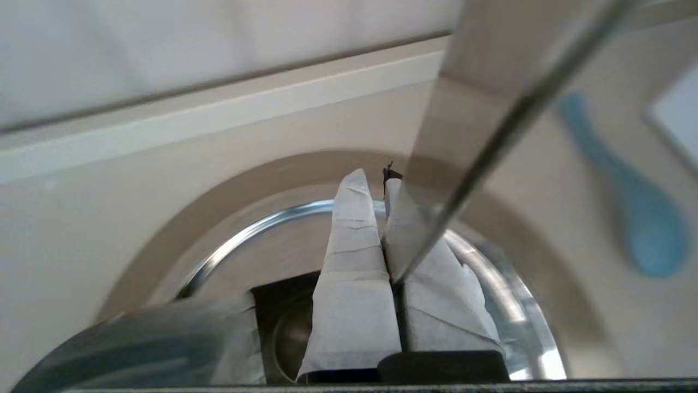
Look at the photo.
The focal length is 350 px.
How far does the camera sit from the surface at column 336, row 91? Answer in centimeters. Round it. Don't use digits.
Twenty-six centimetres.
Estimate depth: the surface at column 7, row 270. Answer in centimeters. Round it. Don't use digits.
Twenty-two centimetres.
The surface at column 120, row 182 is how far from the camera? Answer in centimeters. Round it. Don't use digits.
Twenty-four centimetres.
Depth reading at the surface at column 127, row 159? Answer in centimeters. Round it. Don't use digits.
Twenty-five centimetres.
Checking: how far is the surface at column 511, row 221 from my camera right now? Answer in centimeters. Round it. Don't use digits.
Twenty-four centimetres.
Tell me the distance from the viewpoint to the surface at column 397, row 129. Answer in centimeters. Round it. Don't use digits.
Twenty-six centimetres.
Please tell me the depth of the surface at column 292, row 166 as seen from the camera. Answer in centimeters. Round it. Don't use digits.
Twenty-five centimetres.
